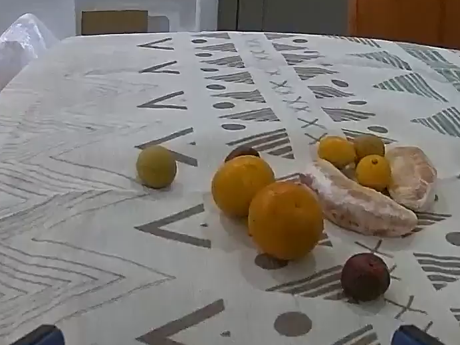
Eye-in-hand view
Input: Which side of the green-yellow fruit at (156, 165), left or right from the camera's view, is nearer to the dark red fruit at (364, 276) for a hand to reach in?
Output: Right.
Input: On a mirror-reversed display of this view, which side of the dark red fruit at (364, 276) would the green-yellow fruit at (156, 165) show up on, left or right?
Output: Right.
